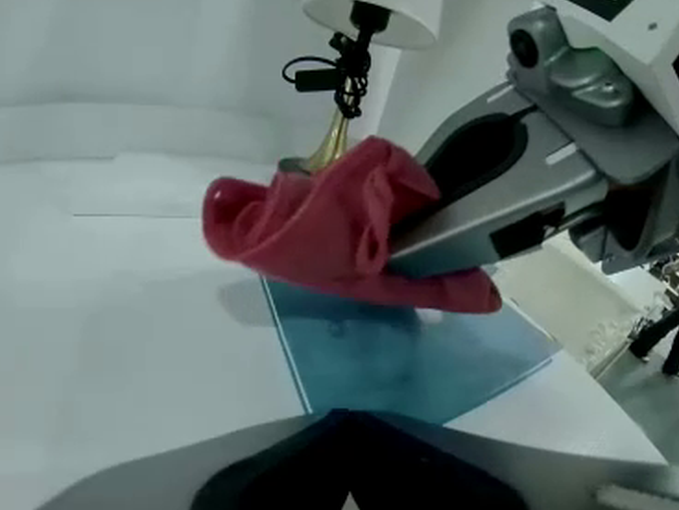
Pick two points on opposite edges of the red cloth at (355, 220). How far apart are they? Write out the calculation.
Real size ≈ 7.0 cm
Edge pixels: (347, 296), (364, 142)
Size in the image = sqrt((364 - 347)^2 + (296 - 142)^2) = 155 px
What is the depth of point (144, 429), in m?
0.083
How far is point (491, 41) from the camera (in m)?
0.251
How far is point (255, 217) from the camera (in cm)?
11.0
